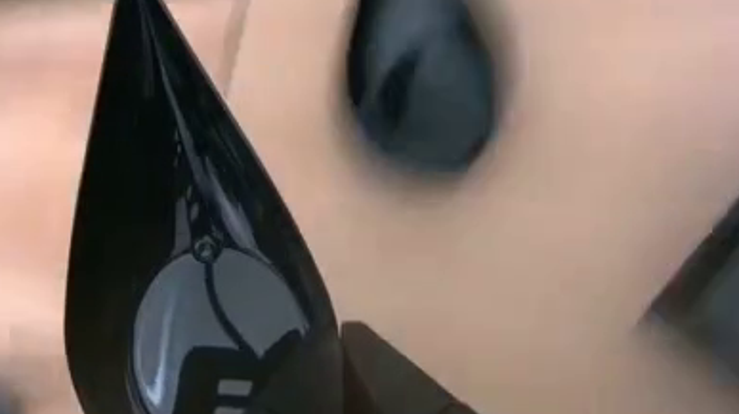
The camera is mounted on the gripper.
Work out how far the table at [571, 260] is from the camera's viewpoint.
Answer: 17.9 cm
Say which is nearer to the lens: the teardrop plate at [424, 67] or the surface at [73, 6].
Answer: The teardrop plate at [424, 67]
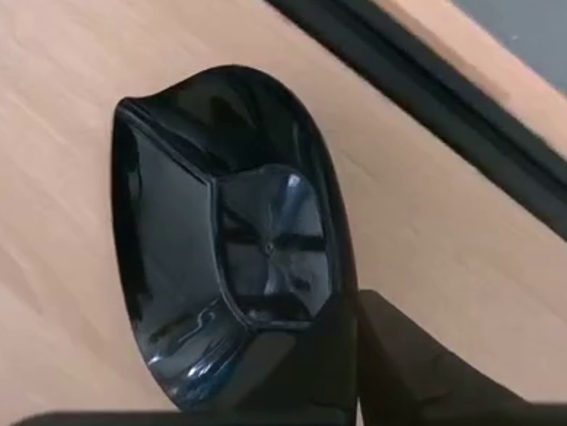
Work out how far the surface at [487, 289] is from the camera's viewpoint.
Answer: 14.3 cm
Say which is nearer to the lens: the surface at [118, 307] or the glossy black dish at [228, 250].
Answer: The glossy black dish at [228, 250]
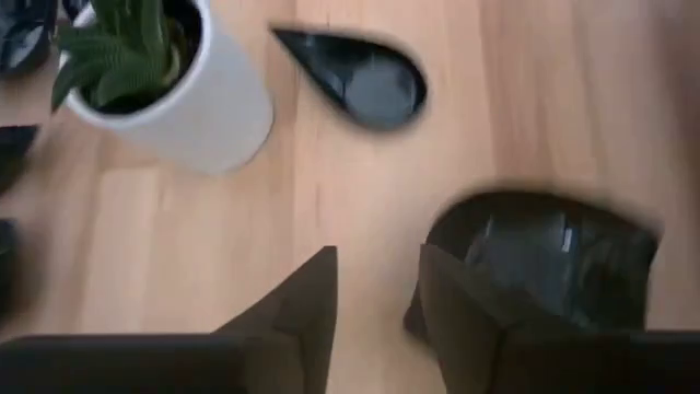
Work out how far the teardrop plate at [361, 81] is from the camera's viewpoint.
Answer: 20.0 cm
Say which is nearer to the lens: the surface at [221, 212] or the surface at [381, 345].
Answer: The surface at [381, 345]
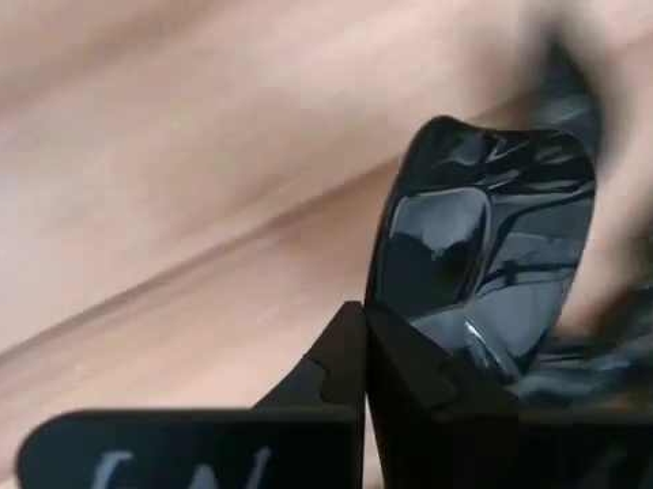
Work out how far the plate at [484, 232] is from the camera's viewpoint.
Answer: 12.7 cm
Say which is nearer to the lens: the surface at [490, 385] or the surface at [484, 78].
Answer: The surface at [490, 385]
